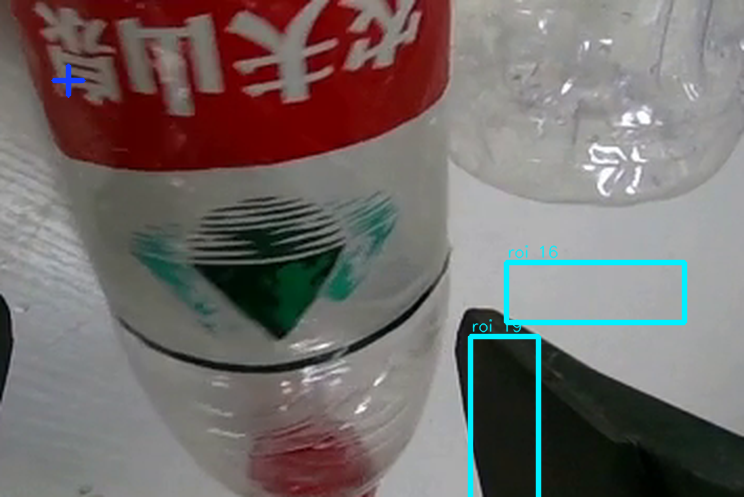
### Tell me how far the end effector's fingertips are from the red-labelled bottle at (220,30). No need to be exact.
Distance is 72 millimetres.

